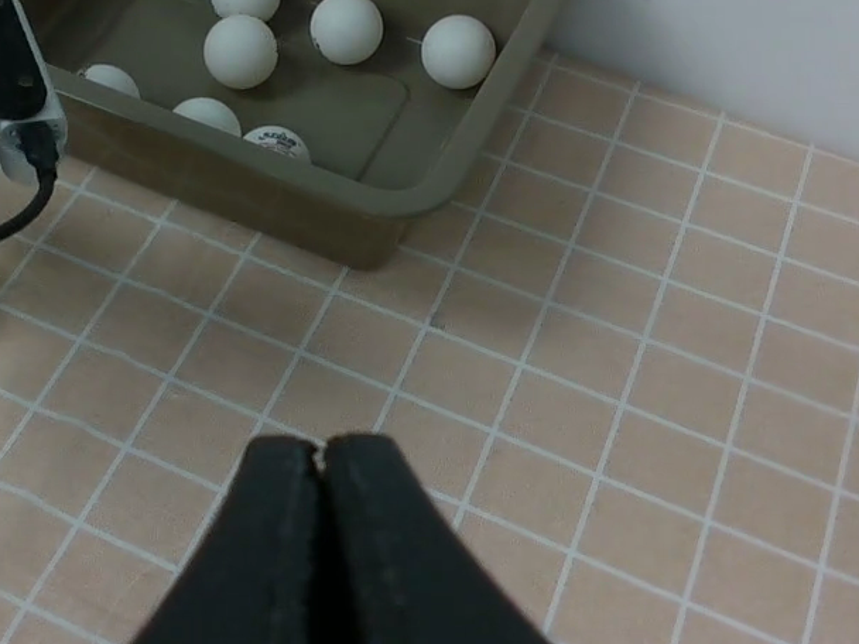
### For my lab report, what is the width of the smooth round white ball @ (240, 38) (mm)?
40 mm

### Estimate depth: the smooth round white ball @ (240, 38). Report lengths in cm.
69.0 cm

